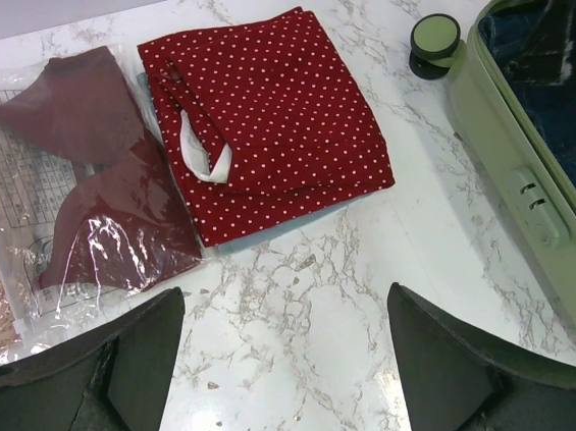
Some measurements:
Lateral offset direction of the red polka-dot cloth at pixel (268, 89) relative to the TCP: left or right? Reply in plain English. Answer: Aligning the TCP with the red polka-dot cloth at pixel (268, 89) requires a shift to the left.
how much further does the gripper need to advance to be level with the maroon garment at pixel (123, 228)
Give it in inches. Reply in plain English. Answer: Counting only the direction the gripper points, the maroon garment at pixel (123, 228) is ahead of the jaw tips by 7.0 in.
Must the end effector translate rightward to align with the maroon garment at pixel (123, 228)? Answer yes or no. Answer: No.
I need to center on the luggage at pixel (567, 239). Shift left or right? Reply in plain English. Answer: Relative to the gripper, the luggage at pixel (567, 239) is on the right.
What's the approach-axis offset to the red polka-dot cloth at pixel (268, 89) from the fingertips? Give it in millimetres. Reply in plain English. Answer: Along where the gripper points, the separation between its tips and the red polka-dot cloth at pixel (268, 89) is 313 mm.
